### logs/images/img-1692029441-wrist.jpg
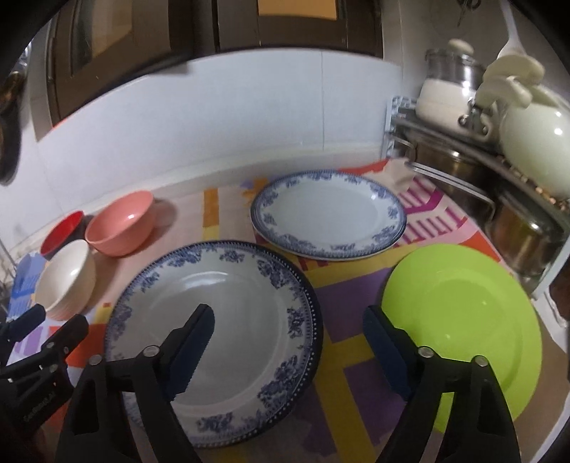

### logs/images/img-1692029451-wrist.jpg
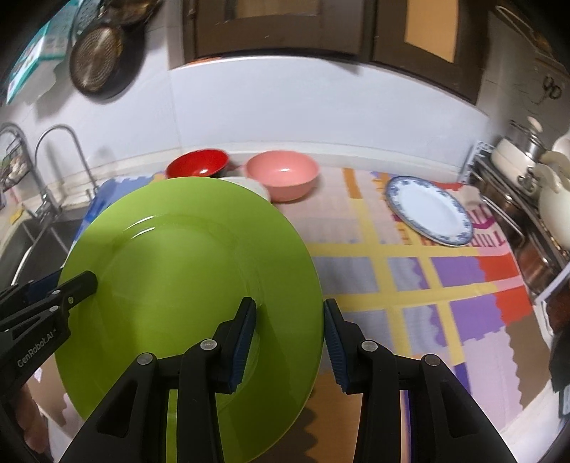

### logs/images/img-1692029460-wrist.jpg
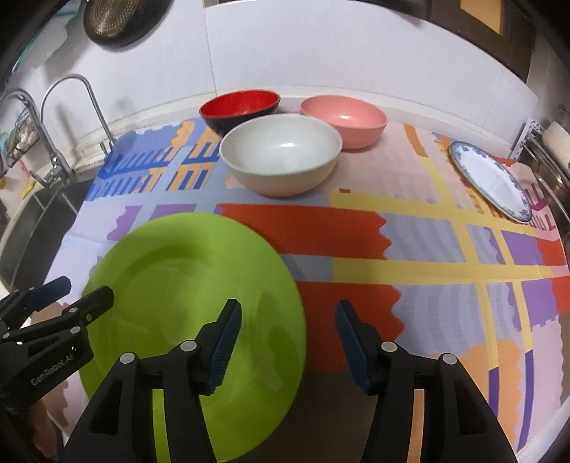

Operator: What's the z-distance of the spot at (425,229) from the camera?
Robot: 207 millimeters
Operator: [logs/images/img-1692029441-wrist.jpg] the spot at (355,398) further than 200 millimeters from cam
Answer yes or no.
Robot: No
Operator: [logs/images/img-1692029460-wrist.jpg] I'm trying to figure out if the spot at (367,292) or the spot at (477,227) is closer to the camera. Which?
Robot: The spot at (367,292)
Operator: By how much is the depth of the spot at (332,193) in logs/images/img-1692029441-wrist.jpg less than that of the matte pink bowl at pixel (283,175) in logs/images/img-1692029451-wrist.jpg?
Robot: 65 millimeters
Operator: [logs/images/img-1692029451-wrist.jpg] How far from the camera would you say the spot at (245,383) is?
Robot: 96 millimeters
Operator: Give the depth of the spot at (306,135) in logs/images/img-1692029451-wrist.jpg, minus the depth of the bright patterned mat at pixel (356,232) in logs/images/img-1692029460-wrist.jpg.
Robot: 208 millimeters
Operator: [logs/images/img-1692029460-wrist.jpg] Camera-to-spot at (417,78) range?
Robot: 263 millimeters
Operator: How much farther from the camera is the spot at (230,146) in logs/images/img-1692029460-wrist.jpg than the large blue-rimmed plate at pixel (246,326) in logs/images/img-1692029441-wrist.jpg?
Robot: 39 millimeters
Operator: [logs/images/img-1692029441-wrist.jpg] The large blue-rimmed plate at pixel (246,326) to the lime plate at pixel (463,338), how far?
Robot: 208 millimeters
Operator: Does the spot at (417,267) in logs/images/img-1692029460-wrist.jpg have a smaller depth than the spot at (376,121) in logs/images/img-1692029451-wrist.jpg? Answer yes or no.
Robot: Yes
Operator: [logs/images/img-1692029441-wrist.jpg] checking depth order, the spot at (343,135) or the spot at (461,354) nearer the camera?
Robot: The spot at (461,354)
